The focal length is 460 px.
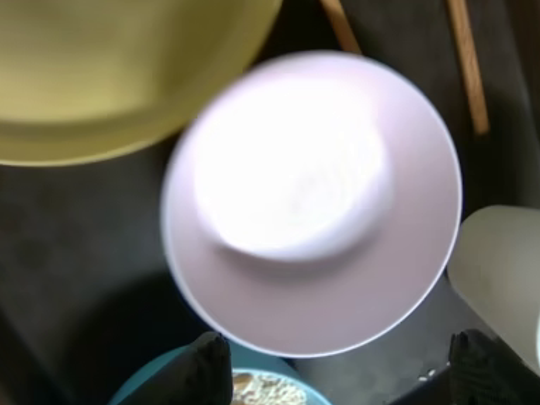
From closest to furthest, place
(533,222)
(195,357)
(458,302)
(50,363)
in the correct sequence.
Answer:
(195,357), (533,222), (50,363), (458,302)

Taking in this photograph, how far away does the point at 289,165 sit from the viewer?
212 mm

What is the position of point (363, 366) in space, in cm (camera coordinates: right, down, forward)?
(5.1, 8.9, 24.7)

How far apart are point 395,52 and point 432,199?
0.076 m

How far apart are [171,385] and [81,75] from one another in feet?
0.498

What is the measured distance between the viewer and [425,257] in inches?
7.48

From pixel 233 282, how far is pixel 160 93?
0.084m

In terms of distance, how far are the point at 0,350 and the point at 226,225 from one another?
0.106m

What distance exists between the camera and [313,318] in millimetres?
197

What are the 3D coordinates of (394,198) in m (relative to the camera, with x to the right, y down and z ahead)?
(0.059, -0.002, 0.211)

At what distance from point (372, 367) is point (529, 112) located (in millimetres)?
166

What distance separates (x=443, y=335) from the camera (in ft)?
0.831

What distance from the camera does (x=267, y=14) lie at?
0.604 feet

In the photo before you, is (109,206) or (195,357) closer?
(195,357)

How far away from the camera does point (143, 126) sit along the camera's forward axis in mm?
194

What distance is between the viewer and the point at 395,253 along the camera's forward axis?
202mm

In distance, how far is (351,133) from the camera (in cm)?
20.9

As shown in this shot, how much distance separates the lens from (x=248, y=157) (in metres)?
0.204

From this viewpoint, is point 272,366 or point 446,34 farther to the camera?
point 446,34

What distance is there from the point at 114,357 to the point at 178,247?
80 mm

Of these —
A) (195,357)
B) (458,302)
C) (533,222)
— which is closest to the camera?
(195,357)

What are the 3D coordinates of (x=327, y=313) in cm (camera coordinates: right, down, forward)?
(2.5, 4.8, 19.8)
